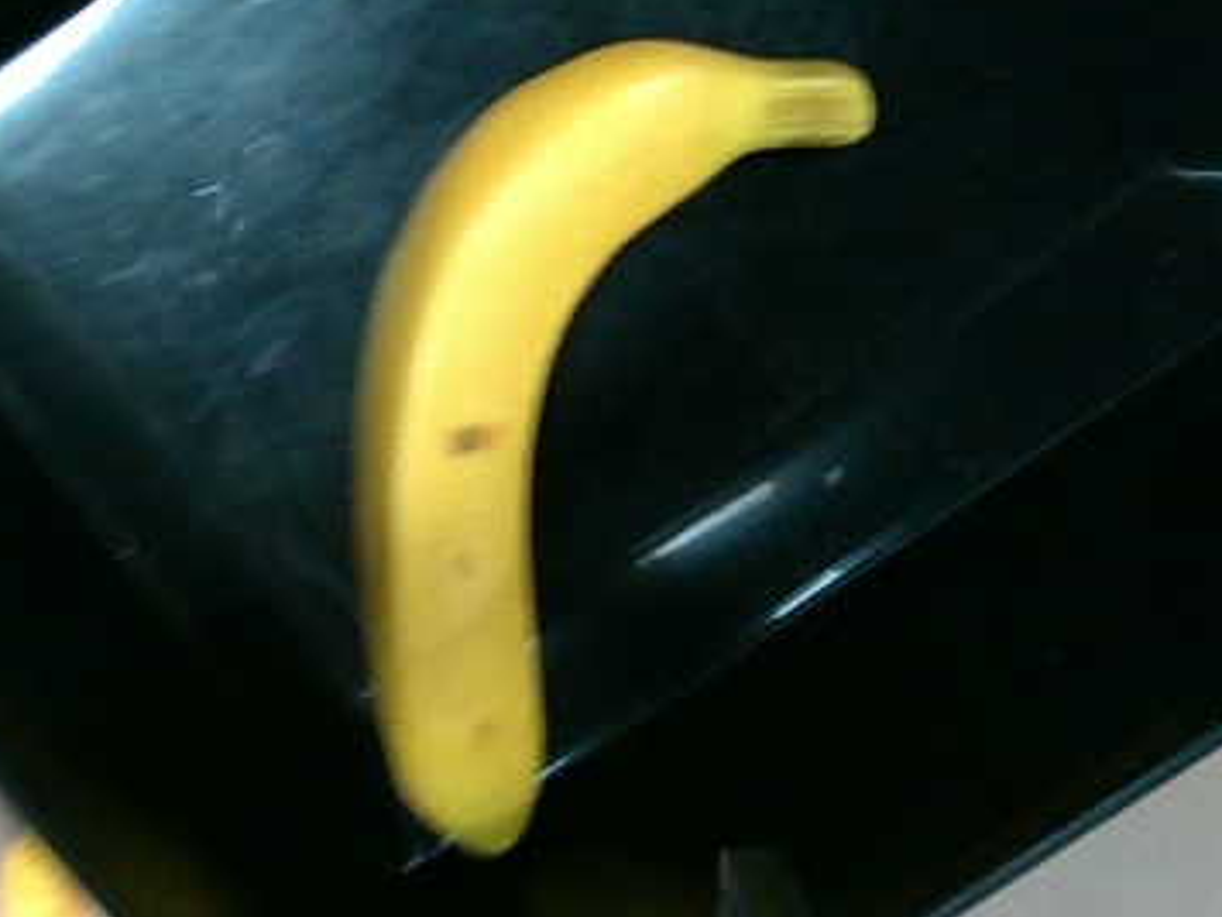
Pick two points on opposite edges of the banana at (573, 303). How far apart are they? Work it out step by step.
Physical size: about 15.3 cm
Endpoints: (375, 705), (699, 50)
Size in pixels = sqrt((699 - 375)^2 + (705 - 50)^2) = 731 px
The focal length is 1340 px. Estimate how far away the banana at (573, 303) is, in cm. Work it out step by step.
Depth = focal length * physical size / size in pixels = 1340 * 15.3 / 731 = 28.0 cm
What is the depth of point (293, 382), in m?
0.301
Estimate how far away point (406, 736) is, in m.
0.283
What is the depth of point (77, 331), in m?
0.294
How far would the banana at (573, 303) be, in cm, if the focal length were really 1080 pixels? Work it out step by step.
Depth = focal length * physical size / size in pixels = 1080 * 15.3 / 731 = 22.6 cm
